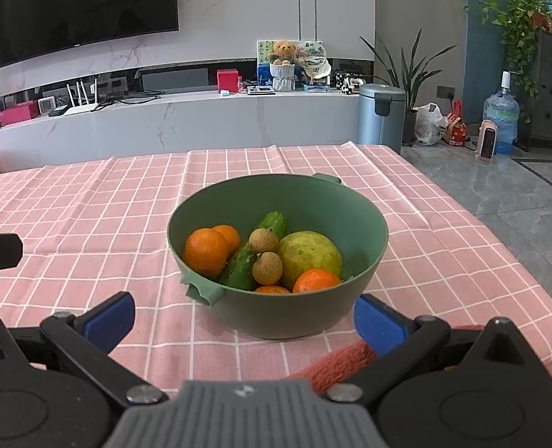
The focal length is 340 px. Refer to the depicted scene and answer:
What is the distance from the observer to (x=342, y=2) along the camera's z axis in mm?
1700

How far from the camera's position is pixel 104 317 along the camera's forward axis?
0.099m

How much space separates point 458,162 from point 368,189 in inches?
62.25

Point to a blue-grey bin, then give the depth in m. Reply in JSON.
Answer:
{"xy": [381, 118], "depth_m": 1.528}

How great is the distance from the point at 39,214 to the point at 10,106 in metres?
1.933

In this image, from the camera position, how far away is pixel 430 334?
3.25 inches

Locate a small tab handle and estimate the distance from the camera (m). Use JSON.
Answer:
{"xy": [206, 293], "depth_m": 0.216}

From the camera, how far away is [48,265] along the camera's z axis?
35.4cm

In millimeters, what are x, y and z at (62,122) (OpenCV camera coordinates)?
(-1166, -559, 1557)

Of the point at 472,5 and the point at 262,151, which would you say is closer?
the point at 262,151

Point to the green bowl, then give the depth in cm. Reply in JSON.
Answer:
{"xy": [370, 236], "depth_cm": 31.7}

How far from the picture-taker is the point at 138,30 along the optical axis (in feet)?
5.024

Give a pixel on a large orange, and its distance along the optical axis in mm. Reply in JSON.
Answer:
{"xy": [206, 250], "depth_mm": 275}

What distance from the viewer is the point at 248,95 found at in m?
1.719

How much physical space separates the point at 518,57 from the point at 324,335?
8.757 ft

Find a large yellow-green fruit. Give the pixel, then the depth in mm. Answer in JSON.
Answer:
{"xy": [313, 256], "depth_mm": 293}

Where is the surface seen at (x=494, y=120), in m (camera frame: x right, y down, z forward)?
(1.494, -0.676, 1.891)

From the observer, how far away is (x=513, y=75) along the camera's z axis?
1.890 metres

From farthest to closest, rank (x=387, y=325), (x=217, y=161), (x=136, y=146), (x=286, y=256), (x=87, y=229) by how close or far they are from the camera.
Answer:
(x=136, y=146) → (x=217, y=161) → (x=87, y=229) → (x=286, y=256) → (x=387, y=325)

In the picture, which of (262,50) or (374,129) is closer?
(374,129)

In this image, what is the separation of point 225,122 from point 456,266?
1580mm

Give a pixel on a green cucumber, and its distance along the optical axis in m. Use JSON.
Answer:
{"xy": [242, 268], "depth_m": 0.296}

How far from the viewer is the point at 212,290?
218 mm
